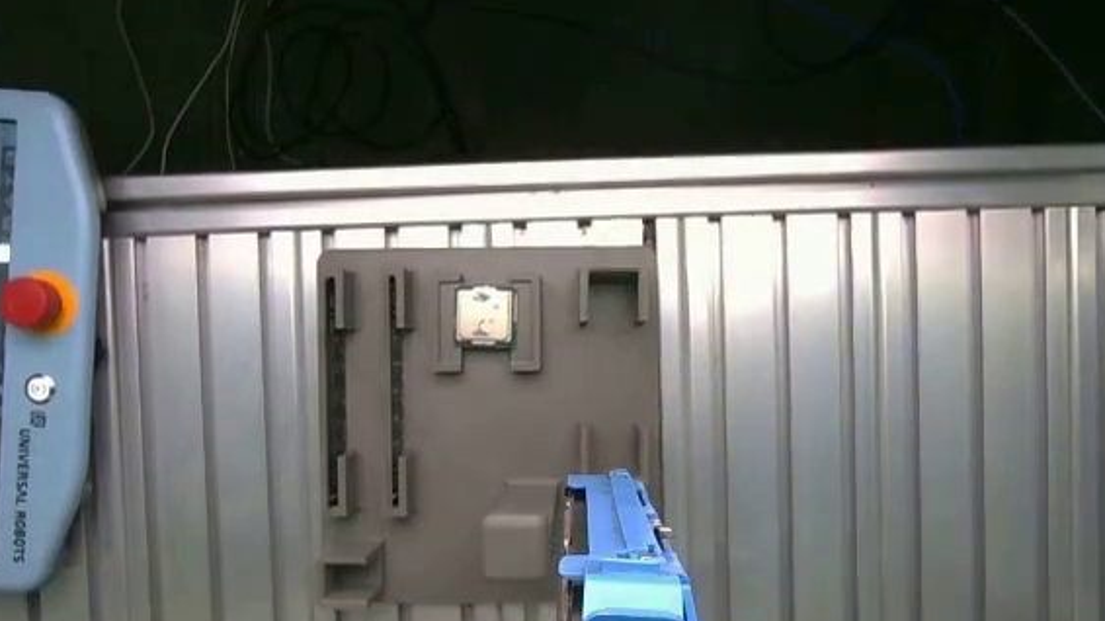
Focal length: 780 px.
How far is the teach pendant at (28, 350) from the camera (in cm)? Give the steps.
Actual size: about 29.3 cm
Edge pixels: (28, 92), (28, 590)
Size in pixels = 590 - 92 = 498 px
Depth = focal length * actual size / size in pixels = 780 * 29.3 / 498 = 45.9 cm
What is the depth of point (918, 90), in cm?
130.4
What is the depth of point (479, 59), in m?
1.307
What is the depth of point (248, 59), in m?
1.315
